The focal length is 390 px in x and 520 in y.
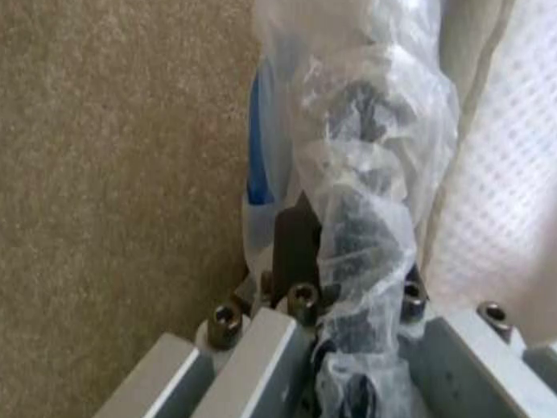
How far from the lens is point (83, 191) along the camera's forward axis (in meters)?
0.326

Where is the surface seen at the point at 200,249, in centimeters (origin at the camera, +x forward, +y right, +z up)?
(33.6, -6.6, -2.5)

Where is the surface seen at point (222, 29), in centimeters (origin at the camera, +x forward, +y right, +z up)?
(36.2, -5.1, 12.4)

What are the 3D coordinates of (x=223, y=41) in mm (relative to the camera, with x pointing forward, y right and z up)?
(361, -50, 115)

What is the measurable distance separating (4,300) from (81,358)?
67 millimetres

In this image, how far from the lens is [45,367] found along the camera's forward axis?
1.004 feet

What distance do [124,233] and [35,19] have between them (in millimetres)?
157

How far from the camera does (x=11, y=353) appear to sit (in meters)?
0.304

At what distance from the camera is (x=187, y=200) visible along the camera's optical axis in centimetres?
33.9

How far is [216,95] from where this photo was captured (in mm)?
354

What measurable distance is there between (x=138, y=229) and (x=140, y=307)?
48mm

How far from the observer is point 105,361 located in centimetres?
31.4

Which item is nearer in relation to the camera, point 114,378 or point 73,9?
point 114,378

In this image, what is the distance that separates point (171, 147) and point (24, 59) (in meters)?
0.131

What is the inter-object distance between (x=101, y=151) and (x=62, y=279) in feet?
0.271

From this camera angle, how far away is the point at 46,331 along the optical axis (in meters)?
0.309

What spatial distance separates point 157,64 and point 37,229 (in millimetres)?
141

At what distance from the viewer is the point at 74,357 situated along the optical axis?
0.310 metres

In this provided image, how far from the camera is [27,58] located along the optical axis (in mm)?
331

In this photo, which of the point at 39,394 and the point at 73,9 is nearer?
the point at 39,394
